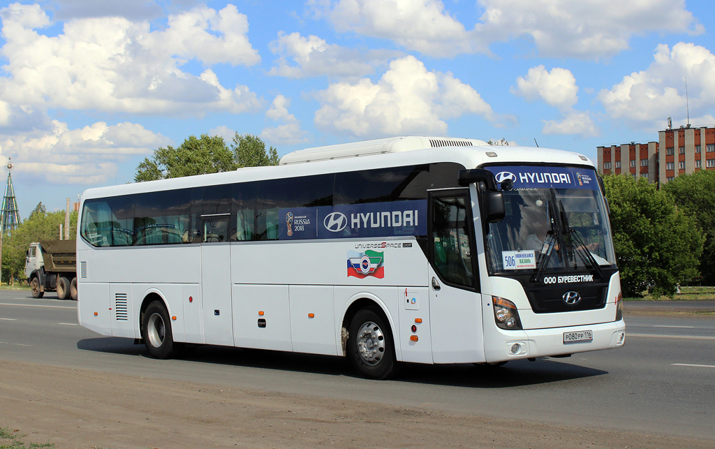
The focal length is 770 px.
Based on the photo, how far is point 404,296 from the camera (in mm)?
10250

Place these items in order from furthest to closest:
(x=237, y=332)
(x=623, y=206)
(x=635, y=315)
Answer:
(x=623, y=206), (x=635, y=315), (x=237, y=332)

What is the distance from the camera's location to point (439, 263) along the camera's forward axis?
32.3 ft

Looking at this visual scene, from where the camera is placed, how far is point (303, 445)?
666cm

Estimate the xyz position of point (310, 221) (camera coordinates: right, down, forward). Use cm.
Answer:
(-71, -5, 1149)

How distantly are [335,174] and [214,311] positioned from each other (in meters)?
3.58

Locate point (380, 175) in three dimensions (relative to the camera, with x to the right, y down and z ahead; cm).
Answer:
(33, -68, 1072)

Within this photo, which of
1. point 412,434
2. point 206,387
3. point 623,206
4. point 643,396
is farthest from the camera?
point 623,206

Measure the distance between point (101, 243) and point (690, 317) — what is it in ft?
51.8

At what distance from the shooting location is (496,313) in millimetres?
9289

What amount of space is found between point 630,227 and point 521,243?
52.4 metres

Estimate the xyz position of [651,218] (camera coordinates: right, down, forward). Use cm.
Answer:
(2249, -43, 5859)

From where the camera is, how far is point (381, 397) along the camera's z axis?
9.23 metres

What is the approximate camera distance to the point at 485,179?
30.7 ft

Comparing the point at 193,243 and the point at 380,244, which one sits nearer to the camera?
the point at 380,244

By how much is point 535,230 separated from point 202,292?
20.5 feet

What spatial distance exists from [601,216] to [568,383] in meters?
2.26

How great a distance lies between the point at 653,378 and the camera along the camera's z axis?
394 inches

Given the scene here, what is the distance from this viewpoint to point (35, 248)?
41.6 m

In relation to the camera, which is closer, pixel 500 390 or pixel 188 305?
pixel 500 390

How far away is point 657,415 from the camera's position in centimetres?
778

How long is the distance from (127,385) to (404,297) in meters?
3.98

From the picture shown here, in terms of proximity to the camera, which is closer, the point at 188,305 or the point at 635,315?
the point at 188,305
